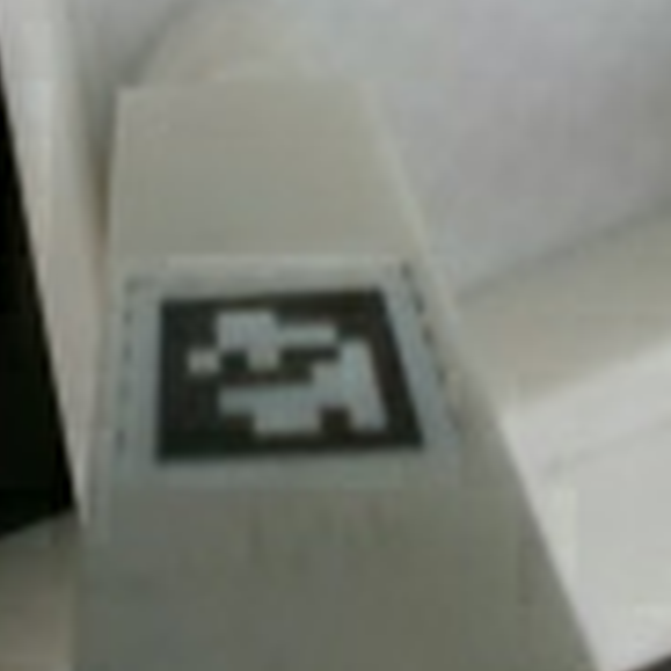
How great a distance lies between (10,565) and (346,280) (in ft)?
0.299

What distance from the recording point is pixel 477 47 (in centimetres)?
17.2

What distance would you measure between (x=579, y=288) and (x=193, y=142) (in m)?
0.071

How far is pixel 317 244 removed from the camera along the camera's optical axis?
0.107 m

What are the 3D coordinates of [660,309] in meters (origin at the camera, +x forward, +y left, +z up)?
(0.164, -0.045, 0.002)

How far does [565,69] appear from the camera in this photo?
0.175m

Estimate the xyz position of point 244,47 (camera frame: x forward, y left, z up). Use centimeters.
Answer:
(15.9, 1.3, 2.3)

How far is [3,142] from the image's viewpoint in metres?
0.165

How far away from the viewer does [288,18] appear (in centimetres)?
16.6

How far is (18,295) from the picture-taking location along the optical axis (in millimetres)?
170

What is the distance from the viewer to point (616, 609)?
0.166 metres

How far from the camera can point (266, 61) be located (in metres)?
0.159

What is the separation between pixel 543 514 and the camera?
16.1 cm

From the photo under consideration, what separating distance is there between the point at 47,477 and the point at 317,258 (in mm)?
85

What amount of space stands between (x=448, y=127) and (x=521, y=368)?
0.024 meters

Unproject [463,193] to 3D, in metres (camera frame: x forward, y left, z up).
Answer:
(0.176, -0.019, 0.012)

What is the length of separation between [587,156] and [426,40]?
27 millimetres
